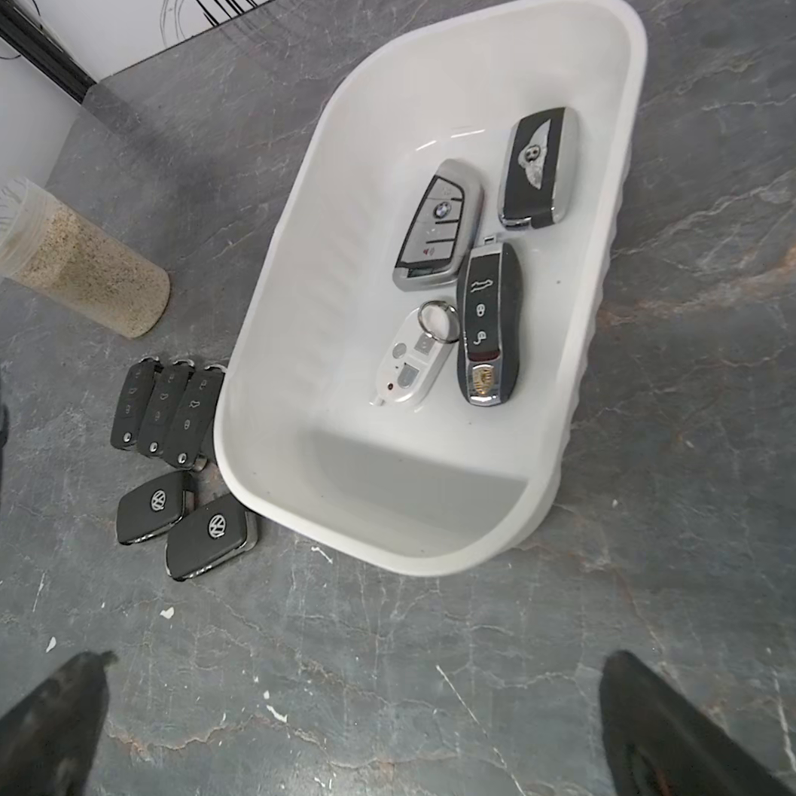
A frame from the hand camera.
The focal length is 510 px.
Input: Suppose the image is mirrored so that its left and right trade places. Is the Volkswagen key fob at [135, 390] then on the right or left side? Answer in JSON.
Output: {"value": "right"}
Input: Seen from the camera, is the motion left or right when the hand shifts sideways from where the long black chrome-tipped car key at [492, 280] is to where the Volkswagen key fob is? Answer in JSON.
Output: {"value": "left"}
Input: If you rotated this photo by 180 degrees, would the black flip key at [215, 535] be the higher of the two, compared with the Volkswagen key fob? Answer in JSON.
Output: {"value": "yes"}
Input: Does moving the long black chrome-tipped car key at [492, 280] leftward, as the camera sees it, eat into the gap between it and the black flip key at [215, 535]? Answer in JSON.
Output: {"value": "yes"}
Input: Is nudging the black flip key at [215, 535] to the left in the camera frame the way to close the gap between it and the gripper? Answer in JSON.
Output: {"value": "no"}
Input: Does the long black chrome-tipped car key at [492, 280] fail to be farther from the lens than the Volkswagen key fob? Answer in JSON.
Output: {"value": "yes"}
